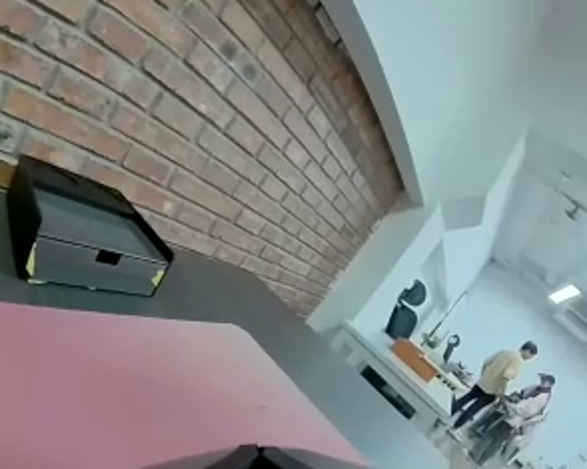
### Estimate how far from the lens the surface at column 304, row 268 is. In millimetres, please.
about 1238 mm

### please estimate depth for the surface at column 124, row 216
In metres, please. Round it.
about 0.48 m

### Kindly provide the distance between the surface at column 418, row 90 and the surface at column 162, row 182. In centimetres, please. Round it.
about 79 cm

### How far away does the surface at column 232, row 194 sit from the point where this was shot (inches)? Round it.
about 31 in

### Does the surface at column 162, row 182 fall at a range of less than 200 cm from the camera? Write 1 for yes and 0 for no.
1

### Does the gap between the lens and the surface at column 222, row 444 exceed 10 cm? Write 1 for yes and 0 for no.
1

